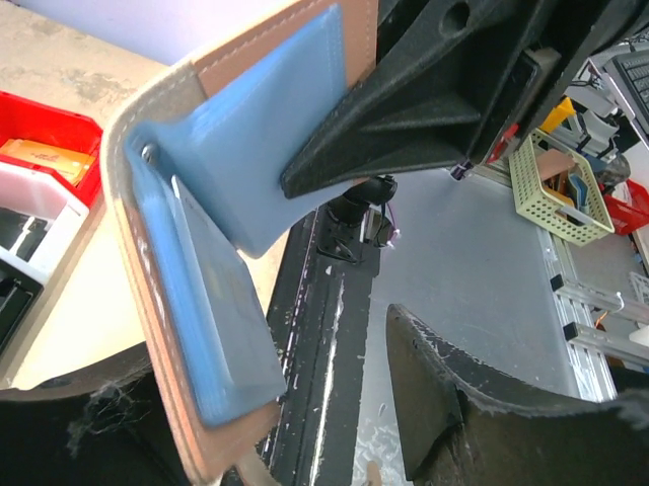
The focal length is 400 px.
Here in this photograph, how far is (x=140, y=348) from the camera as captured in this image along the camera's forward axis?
0.10m

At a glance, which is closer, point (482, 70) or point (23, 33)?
point (482, 70)

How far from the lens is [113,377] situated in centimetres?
7.8

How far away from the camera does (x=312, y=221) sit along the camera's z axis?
2.269ft

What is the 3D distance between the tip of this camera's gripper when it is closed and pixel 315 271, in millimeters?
481

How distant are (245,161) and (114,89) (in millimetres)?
740

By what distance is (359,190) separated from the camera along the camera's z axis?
620mm

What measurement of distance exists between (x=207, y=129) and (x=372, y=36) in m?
0.06

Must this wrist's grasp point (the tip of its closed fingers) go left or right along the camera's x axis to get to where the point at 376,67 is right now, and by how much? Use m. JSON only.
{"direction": "right", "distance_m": 0.024}

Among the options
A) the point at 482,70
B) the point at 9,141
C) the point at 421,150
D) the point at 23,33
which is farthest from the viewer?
the point at 23,33

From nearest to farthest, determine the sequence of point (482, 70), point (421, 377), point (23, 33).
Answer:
point (421, 377) < point (482, 70) < point (23, 33)

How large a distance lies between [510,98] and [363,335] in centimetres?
48.2

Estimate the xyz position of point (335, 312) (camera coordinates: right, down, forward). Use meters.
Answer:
(0.008, 0.099, 0.593)

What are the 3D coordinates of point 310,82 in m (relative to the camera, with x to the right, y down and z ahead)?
(-0.006, -0.051, 0.123)

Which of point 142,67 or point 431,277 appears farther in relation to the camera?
point 142,67

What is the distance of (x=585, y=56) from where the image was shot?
13.2 cm

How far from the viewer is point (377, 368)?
1.842 ft

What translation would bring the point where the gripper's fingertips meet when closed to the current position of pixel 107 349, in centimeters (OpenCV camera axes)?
(-25.2, 9.7, 31.1)

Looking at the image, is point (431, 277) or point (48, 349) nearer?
point (48, 349)

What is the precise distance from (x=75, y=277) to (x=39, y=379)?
0.13m

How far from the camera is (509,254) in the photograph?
2.717 ft

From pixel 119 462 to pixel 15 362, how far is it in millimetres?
469

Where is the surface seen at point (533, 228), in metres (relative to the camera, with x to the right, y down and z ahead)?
(0.480, -0.043, 0.920)

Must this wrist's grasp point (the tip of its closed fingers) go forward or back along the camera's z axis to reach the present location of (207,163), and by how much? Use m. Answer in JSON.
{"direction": "back", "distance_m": 0.035}

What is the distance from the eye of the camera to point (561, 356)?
706 millimetres

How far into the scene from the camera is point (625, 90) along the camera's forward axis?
22.69 inches
